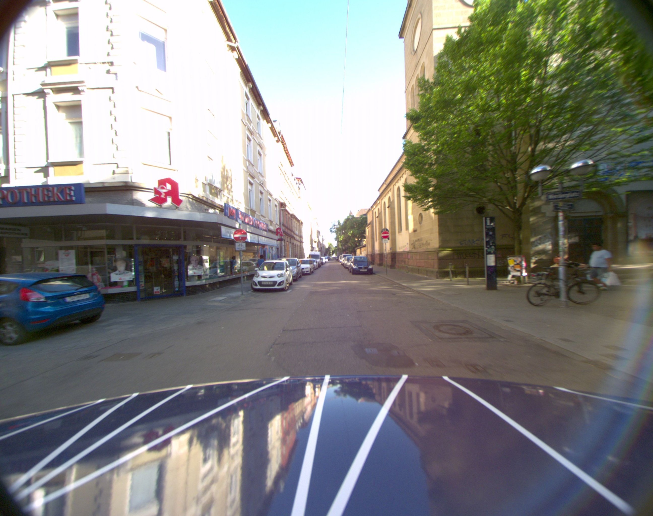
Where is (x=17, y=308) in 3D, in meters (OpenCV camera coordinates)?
(-6.39, 0.99, 4.73)

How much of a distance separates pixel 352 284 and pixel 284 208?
1921 cm

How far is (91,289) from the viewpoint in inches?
235

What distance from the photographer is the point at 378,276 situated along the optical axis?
16796 millimetres

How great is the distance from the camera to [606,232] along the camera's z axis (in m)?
11.9

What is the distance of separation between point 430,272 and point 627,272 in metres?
7.55

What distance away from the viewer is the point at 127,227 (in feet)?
28.5

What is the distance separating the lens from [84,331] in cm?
597

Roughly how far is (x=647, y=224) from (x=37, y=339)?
24.2m

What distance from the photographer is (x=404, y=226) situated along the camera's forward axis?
66.6 ft

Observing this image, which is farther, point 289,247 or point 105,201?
point 289,247

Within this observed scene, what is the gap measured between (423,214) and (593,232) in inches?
326

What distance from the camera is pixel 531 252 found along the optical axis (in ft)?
38.9

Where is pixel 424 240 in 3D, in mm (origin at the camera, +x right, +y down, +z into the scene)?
(6248, -1277, 14804)

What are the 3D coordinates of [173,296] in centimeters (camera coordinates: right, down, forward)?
(-682, 161, 1016)

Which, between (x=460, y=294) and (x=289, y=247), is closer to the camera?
(x=460, y=294)

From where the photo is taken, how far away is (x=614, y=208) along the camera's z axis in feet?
38.3

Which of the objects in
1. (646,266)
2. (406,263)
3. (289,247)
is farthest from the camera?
(289,247)

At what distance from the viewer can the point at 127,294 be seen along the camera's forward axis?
8.55 metres

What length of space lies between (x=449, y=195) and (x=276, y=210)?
18.9 m

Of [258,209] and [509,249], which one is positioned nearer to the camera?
[509,249]

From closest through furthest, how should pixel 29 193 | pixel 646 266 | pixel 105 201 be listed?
pixel 29 193 → pixel 105 201 → pixel 646 266

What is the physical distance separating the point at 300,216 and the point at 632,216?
124ft
